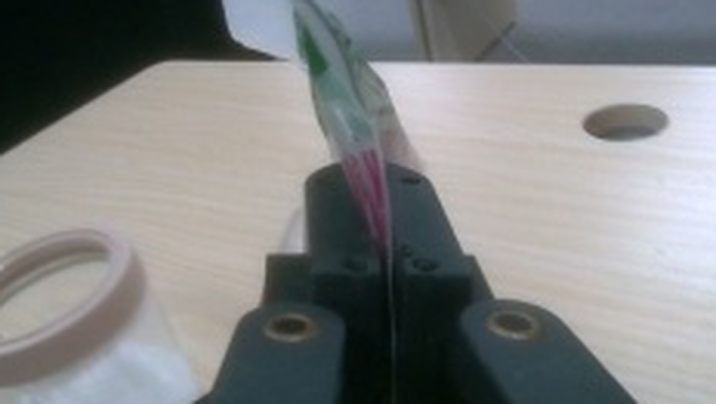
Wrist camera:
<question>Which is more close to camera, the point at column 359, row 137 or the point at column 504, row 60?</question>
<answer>The point at column 359, row 137</answer>
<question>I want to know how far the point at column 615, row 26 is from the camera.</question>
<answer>About 82 inches</answer>
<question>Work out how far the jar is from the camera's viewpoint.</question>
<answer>About 9 inches</answer>
